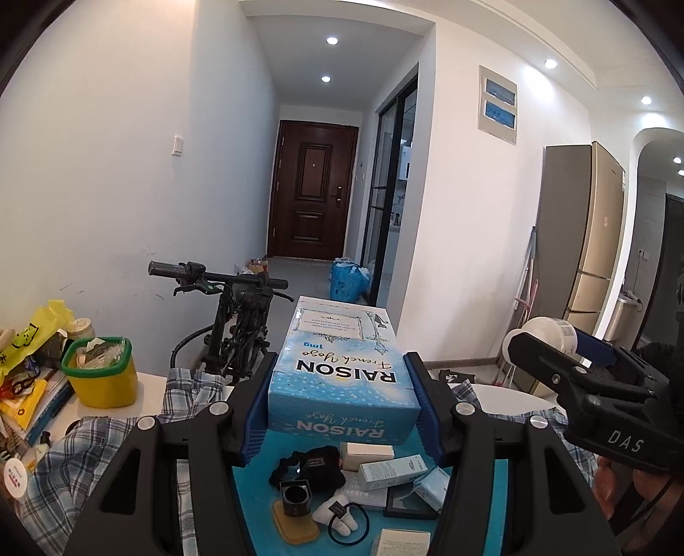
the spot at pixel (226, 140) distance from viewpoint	149.4 cm
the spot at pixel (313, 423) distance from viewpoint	8.5 cm
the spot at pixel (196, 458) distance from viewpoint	5.0 cm
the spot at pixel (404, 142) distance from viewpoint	208.9 cm
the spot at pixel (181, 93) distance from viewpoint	75.3 cm
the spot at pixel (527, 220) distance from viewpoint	144.0 cm
